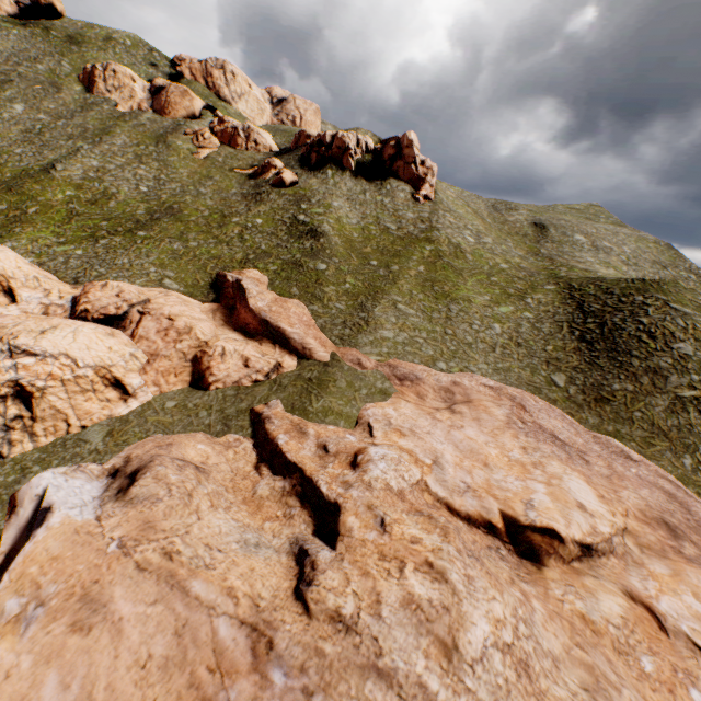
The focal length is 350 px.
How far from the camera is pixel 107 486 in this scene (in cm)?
1619

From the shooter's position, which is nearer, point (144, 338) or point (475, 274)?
point (144, 338)

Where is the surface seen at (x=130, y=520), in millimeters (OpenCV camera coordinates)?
(-8654, 6712, 13812)

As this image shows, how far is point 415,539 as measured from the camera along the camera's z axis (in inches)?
573

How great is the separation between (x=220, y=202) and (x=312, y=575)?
5328 cm

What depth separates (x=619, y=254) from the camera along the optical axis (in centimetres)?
5856

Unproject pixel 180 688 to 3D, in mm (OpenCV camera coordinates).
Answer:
(-5231, 10379, 10766)

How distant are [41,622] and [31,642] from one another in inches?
19.0

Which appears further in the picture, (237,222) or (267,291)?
(237,222)

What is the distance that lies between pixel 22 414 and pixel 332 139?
57.4m

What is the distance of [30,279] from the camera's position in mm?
31578

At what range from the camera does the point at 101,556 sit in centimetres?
1254

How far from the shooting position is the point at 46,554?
12617 millimetres

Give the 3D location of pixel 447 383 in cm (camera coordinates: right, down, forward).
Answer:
(767, 264, 2772)

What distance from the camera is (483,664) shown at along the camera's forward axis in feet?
36.9

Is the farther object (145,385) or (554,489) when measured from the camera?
(145,385)

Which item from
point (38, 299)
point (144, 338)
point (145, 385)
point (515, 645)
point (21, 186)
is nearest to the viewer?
point (515, 645)

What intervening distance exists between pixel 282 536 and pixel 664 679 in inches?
624

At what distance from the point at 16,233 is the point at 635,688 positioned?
63.0 meters

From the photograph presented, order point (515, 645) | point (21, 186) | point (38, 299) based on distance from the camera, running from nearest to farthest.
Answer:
point (515, 645)
point (38, 299)
point (21, 186)

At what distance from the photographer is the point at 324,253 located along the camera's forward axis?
142 ft

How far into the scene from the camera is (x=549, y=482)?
787 inches

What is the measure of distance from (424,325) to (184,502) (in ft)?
84.0
